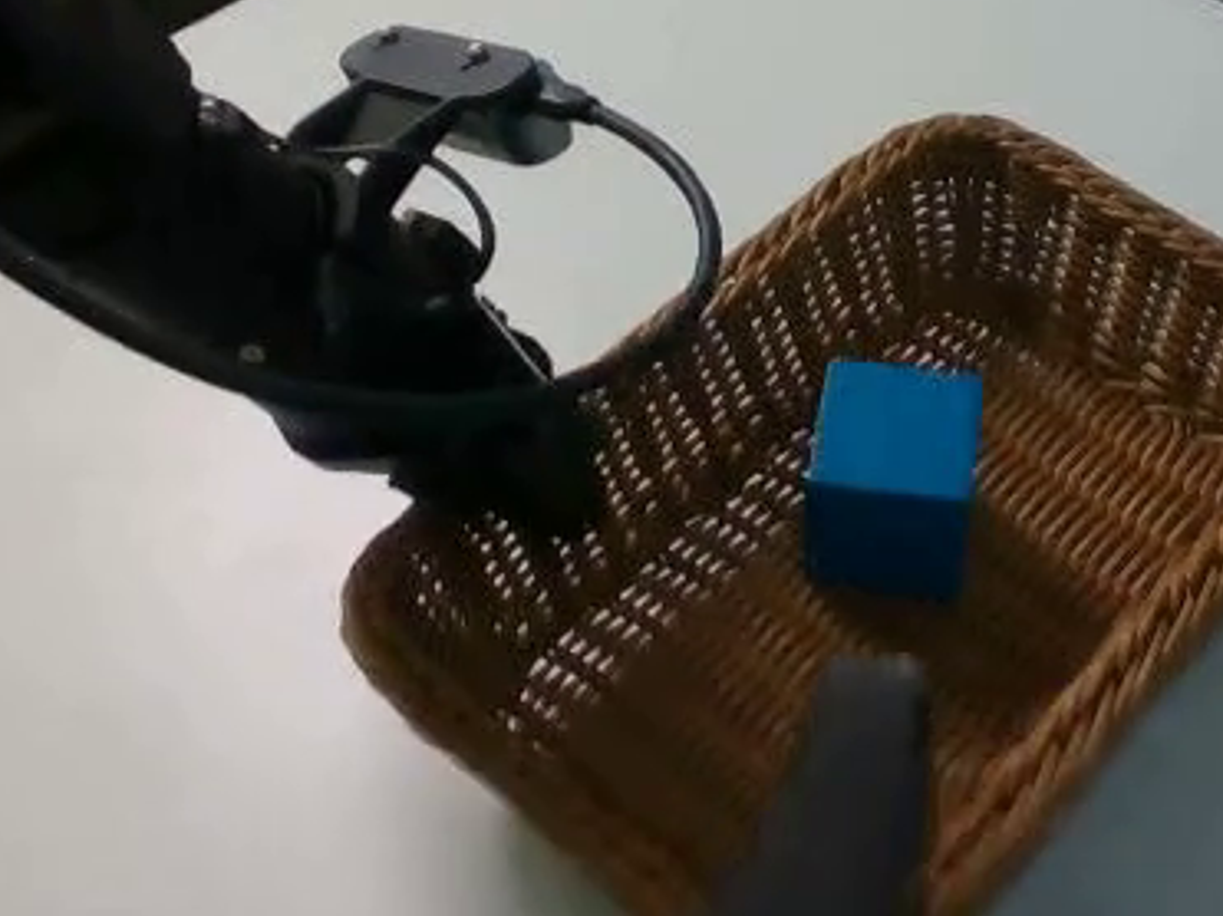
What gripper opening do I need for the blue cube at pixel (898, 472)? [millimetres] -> ~52 millimetres
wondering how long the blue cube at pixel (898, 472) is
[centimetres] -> ~7.4 centimetres
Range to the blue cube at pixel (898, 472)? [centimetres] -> ~61.4 centimetres
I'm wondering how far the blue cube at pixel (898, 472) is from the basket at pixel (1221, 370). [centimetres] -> ~13.2 centimetres
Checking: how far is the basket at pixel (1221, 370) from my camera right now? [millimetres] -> ~680 millimetres
